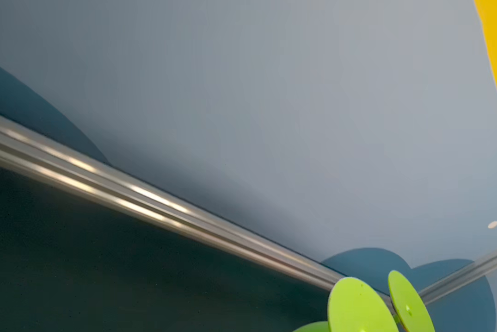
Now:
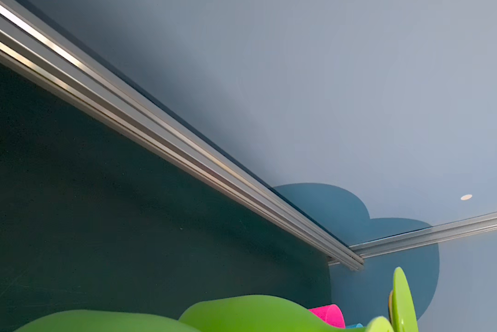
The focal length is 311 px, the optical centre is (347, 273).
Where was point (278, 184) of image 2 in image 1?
[324, 258]
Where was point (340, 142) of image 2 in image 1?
[362, 210]
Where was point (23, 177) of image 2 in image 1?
[160, 286]
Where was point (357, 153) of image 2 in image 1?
[379, 215]
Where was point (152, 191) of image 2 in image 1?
[234, 283]
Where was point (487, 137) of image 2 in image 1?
[484, 168]
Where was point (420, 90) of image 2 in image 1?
[408, 153]
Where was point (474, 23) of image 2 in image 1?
[428, 98]
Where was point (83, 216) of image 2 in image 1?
[194, 306]
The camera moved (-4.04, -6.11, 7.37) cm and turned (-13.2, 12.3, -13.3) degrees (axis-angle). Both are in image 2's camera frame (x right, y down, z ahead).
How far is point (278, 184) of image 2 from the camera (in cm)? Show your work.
In image 1: (324, 258)
Lens distortion: small, but non-square pixels can throw off triangulation
Estimated depth ≈ 54.6 cm
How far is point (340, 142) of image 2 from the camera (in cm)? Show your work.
In image 1: (362, 210)
Lens distortion: small, but non-square pixels can throw off triangulation
Estimated depth ≈ 45.3 cm
